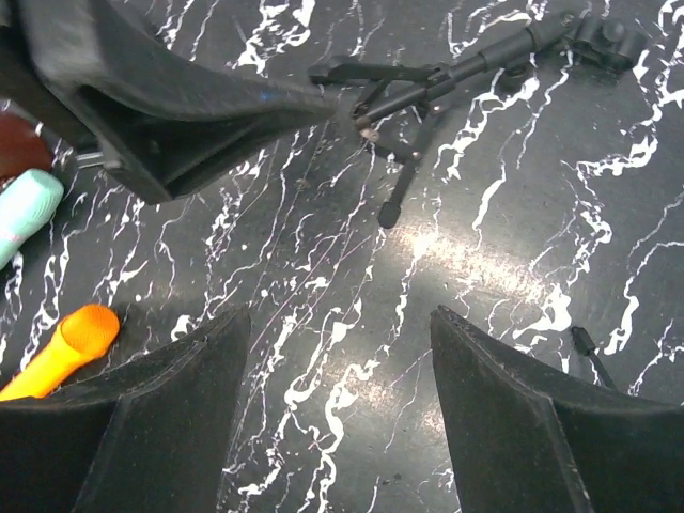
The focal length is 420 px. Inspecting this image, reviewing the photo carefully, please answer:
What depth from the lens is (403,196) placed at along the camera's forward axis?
1.245 ft

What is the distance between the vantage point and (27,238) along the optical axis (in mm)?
453

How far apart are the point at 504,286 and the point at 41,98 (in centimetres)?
34.0

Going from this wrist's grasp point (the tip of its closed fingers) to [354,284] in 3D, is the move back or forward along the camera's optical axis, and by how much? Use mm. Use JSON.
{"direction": "forward", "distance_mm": 237}

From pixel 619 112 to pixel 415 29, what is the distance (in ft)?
0.625

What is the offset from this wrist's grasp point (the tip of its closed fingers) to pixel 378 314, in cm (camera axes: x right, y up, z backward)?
(3.4, -2.9, -23.3)

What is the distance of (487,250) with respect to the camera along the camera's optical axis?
36.5 centimetres

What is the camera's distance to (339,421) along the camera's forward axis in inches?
15.23

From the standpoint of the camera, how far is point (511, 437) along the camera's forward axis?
79mm

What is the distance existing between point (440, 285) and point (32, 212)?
0.405 m

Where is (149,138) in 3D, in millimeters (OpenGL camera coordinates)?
(-67, 43, -145)

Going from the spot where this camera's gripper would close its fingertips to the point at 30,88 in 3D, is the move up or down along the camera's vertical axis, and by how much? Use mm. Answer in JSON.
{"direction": "up", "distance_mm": 67}

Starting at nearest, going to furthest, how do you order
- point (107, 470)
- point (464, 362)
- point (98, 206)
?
1. point (107, 470)
2. point (464, 362)
3. point (98, 206)

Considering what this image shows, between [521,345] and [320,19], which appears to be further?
[320,19]

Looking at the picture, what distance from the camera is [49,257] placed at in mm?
447

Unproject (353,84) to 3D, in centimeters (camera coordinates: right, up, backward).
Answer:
(1.0, 16.4, -39.1)

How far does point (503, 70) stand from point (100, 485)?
40.1cm

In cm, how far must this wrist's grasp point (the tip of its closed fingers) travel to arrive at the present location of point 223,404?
4.9

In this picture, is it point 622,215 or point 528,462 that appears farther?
point 622,215

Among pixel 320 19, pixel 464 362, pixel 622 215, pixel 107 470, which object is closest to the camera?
pixel 107 470

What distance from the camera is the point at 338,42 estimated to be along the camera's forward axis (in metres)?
0.393

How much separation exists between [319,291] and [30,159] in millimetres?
330

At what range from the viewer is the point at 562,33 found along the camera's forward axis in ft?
1.105

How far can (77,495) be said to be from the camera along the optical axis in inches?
2.30

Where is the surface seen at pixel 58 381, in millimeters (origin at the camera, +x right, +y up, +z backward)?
(-285, -121, -415)

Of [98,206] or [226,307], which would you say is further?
[98,206]
